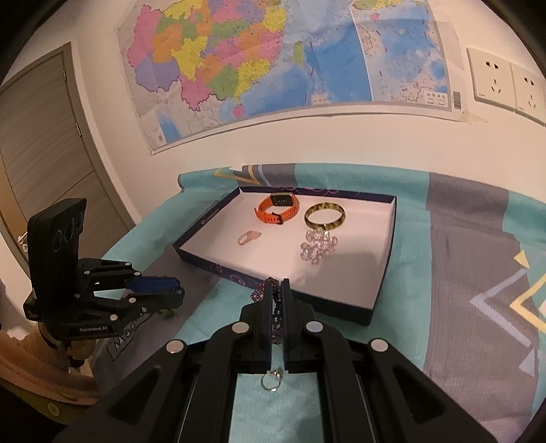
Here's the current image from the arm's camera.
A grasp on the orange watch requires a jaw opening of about 2.8 inches.
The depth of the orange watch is 14.1 inches.
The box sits 8.4 inches from the camera.
